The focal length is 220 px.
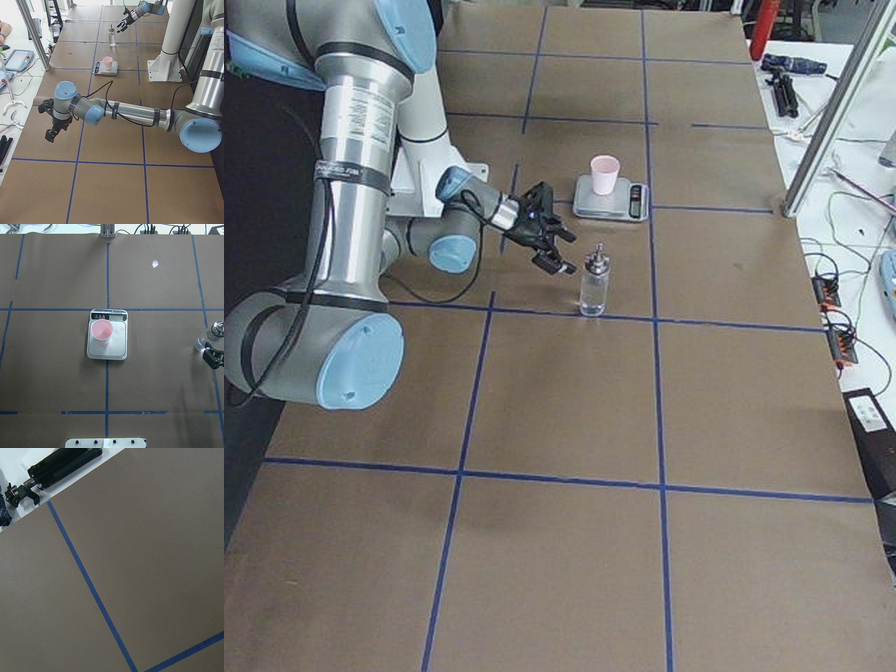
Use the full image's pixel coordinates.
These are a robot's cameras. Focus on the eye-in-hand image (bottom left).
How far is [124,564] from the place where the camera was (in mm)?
420

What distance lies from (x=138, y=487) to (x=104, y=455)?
19.9cm

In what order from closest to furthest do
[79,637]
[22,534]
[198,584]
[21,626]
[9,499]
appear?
1. [198,584]
2. [79,637]
3. [21,626]
4. [22,534]
5. [9,499]

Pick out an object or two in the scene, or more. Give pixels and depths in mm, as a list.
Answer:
- tripod (63,467): 575 mm

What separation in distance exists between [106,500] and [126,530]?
0.266 ft

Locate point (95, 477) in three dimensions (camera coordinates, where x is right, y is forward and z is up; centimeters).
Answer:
(-3.6, 47.0, 17.8)

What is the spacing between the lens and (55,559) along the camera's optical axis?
454 mm

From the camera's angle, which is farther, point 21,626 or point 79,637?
point 21,626

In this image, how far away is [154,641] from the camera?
0.382m

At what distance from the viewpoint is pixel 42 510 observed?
1.589ft

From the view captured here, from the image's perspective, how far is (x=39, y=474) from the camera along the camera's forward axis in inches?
22.16

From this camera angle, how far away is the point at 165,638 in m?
0.379

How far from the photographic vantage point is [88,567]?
0.434 meters

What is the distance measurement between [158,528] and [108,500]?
0.122 metres

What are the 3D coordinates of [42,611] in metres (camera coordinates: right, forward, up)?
(-0.143, 0.438, -0.105)

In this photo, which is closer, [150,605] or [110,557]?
[150,605]

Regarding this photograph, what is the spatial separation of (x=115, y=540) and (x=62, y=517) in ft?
0.430

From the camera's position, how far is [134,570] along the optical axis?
1.355 feet
